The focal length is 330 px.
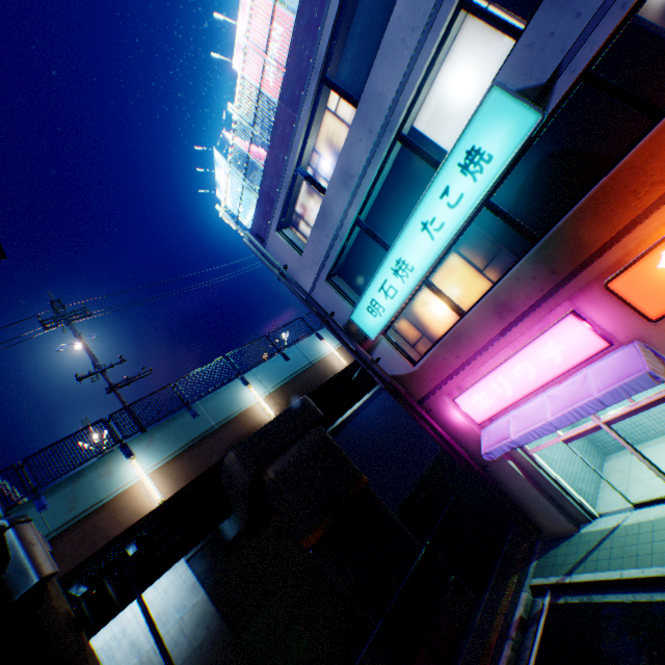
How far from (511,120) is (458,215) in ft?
7.12

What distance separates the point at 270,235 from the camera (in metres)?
13.8

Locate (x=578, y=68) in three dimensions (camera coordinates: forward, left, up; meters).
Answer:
(6.14, -4.54, 4.88)

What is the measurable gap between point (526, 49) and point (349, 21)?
5.06 metres

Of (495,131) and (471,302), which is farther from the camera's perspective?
(471,302)

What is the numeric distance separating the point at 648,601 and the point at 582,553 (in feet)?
6.78

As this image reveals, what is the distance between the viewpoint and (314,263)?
41.8ft

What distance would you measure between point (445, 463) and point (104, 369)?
27.0 metres

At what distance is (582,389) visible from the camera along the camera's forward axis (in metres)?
8.17

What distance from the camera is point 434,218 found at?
29.2 ft

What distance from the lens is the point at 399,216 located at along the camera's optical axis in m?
10.4

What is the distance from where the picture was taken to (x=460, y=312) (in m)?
9.72

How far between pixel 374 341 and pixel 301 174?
6440mm

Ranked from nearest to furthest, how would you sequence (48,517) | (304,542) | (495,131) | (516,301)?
1. (495,131)
2. (516,301)
3. (48,517)
4. (304,542)

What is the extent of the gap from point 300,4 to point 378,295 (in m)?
8.38

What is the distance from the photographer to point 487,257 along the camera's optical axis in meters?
9.11

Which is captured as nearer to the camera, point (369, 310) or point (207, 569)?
point (369, 310)

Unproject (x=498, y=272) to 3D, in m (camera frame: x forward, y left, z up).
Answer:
(9.09, -4.53, 1.63)

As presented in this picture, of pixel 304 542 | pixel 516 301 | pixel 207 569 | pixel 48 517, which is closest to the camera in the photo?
pixel 516 301

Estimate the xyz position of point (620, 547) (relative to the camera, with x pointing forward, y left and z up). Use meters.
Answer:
(8.42, -7.30, -5.43)

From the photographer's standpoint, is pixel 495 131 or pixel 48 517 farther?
pixel 48 517

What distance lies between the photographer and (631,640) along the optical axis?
6805mm

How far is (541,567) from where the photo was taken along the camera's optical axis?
9898 mm
